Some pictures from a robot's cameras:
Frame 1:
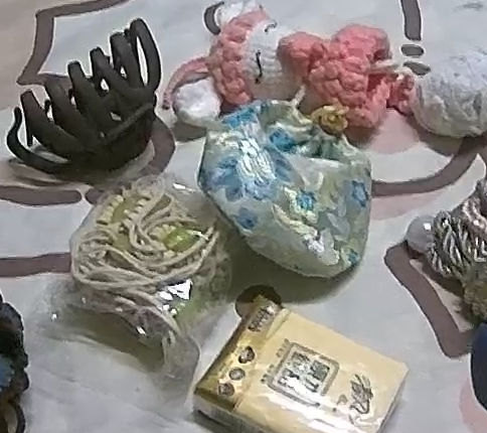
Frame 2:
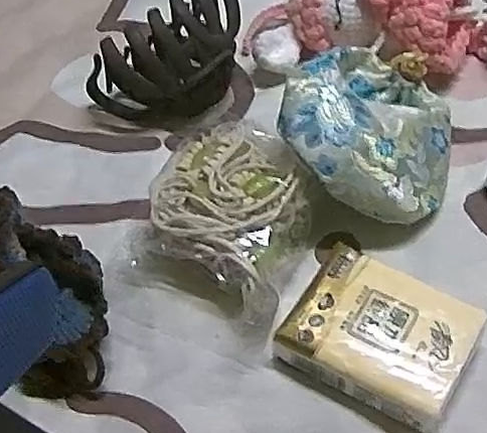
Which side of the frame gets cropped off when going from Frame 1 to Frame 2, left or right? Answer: right
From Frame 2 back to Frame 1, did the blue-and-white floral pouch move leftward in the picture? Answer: yes
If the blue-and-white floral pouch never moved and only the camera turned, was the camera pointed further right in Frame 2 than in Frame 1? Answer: no
